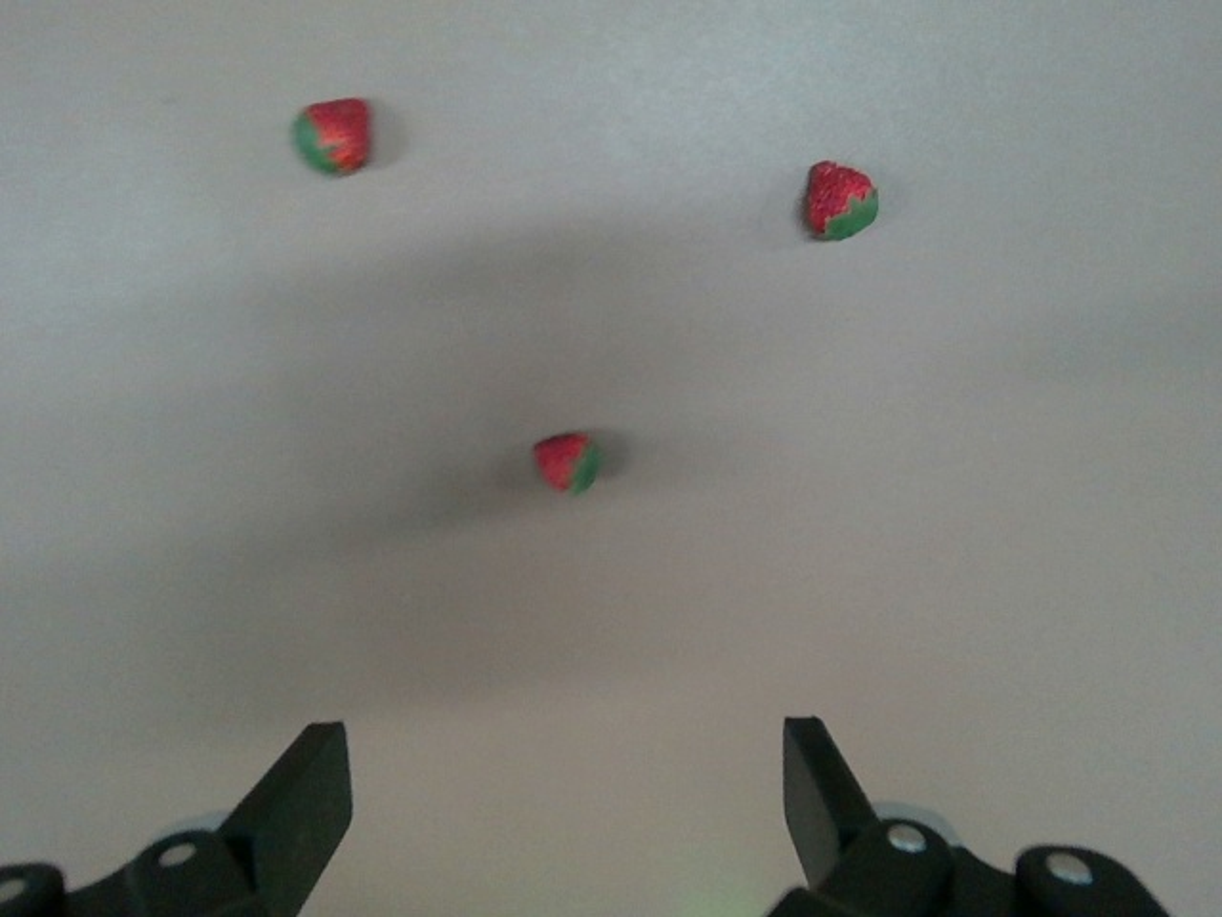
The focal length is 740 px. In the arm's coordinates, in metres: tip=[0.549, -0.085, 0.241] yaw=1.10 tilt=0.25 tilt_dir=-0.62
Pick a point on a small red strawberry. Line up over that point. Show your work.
Small red strawberry: pixel (842, 195)
Spot straight below the gripper: (607, 406)
Gap right in the picture ~ 0.108 m
Gap up in the picture ~ 0.107 m
Picture right, in the arm's axes = (cos(yaw), sin(yaw)) = (cos(1.10), sin(1.10)) = (0.454, 0.891)
Picture up, in the arm's axes = (-sin(yaw), cos(yaw)) = (-0.891, 0.454)
Move = gap right * picture right + gap up * picture up = 0.108 * (0.454, 0.891) + 0.107 * (-0.891, 0.454) = (-0.046, 0.145) m
New position = tip + move = (0.549, -0.085) + (-0.046, 0.145) = (0.503, 0.060) m
Distance to move = sqrt((-0.046)**2 + 0.145**2) = 0.152 m
Already lined up (within 0.02 m)? 0.152 >= 0.02, so no
